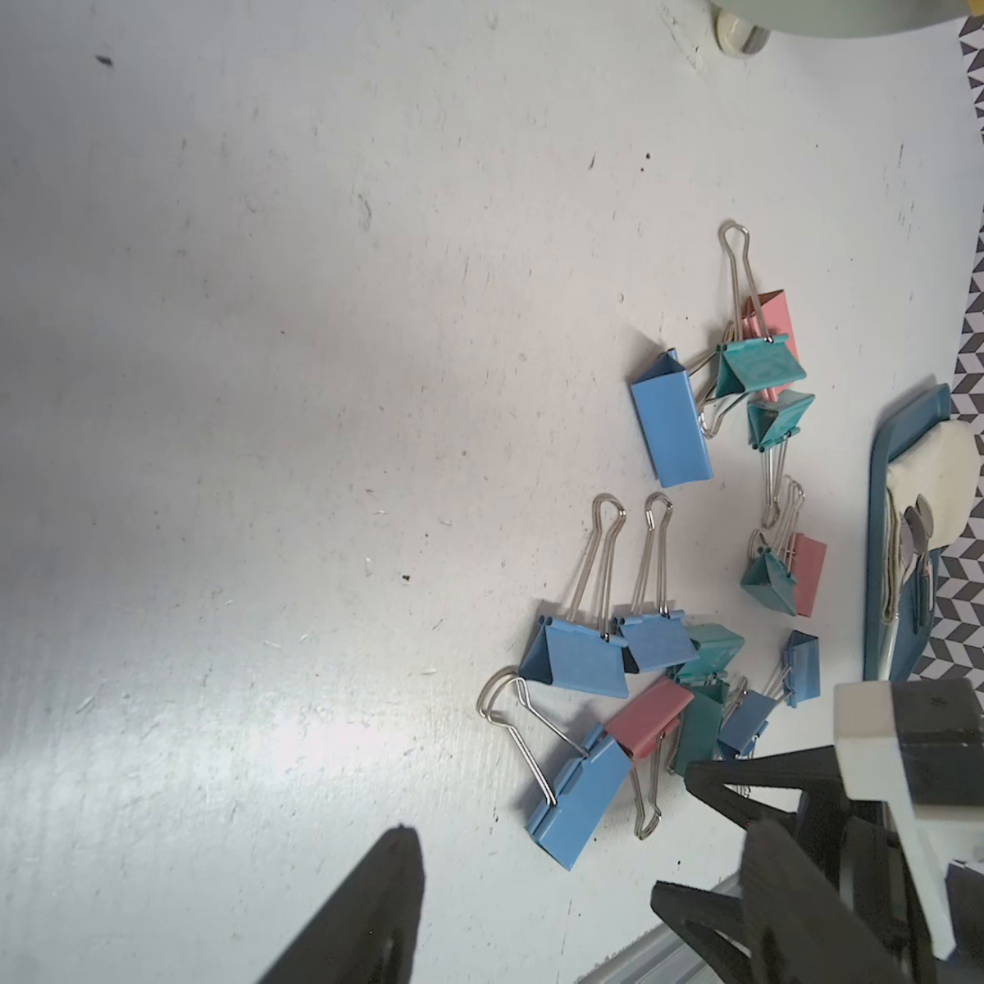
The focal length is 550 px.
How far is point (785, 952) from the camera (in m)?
0.070
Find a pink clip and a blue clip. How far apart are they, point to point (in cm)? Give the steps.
Pink clip: at (649, 715), depth ≈ 27.8 cm
Blue clip: at (665, 398), depth ≈ 24.3 cm
Gap in the image plane ≈ 14.2 cm
Depth gap = 27.8 − 24.3 = 3.5 cm
Distance = √(gap in the image plane² + depth gap²) = √(14.2² + 3.5²) = 14.6 cm
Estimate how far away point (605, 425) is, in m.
0.240
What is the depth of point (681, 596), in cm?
30.1
